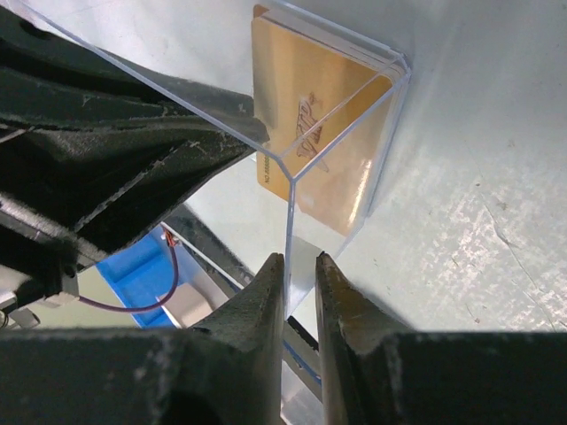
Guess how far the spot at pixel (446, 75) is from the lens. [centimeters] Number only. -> 11.0
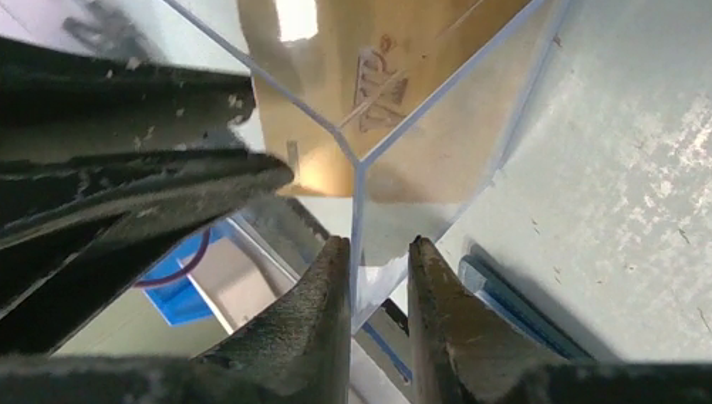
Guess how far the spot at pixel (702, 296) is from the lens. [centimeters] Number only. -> 13.8
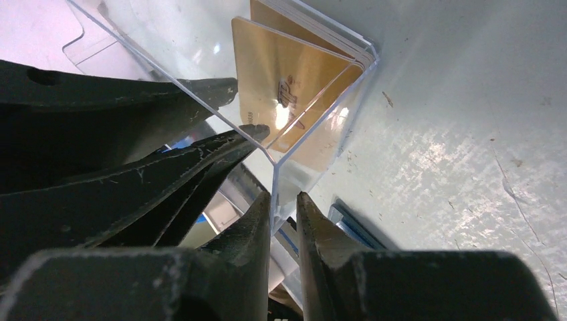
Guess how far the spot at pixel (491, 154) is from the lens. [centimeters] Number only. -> 9.7
